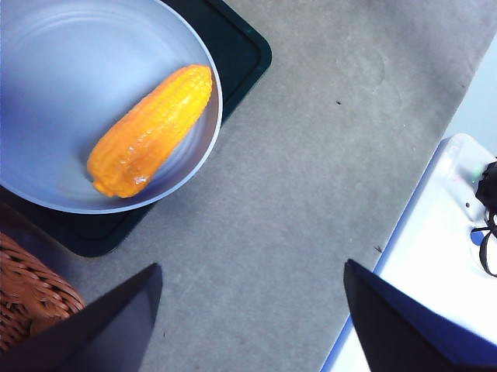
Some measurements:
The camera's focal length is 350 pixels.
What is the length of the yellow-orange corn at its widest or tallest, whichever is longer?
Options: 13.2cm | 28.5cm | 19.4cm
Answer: 13.2cm
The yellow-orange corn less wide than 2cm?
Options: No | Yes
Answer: No
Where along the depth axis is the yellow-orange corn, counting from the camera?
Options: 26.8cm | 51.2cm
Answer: 26.8cm
